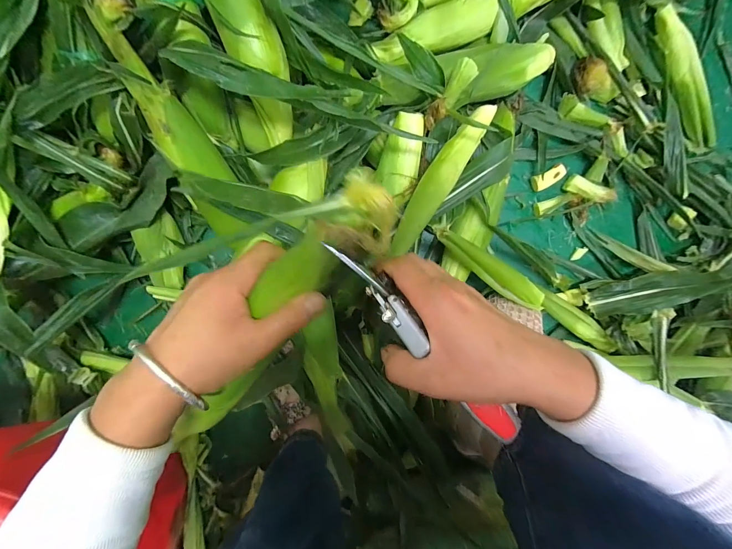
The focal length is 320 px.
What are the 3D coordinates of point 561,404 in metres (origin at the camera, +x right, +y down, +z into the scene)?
(0.111, 0.074, 0.182)

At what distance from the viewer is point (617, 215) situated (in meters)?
0.482

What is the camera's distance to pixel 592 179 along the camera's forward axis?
46.2 cm

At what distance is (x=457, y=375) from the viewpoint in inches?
7.40

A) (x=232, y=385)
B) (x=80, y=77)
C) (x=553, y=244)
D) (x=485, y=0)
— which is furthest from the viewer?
(x=553, y=244)

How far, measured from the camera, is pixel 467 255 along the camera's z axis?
15.35 inches

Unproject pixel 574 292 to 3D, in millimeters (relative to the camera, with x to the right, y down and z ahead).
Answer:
(308, 27, 474)

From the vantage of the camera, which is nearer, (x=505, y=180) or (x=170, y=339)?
(x=170, y=339)

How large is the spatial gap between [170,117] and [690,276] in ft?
2.311

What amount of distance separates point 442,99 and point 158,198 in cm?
35.6

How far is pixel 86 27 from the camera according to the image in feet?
0.976

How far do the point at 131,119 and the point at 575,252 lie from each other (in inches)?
23.75

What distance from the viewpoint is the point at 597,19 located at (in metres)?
0.429

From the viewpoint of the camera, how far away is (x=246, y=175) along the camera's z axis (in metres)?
0.405

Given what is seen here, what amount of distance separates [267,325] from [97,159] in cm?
31.9

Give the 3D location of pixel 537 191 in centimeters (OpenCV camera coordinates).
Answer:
(25.0, -12.1, 46.8)

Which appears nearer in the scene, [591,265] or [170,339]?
[170,339]

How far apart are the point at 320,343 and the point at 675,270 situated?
1.683 ft

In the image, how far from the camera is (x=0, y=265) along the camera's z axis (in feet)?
1.107

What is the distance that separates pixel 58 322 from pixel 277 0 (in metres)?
0.415

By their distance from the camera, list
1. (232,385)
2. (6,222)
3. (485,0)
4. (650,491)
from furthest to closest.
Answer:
(485,0)
(6,222)
(232,385)
(650,491)

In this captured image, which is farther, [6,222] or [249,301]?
[6,222]

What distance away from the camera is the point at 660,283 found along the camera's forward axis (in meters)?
0.441
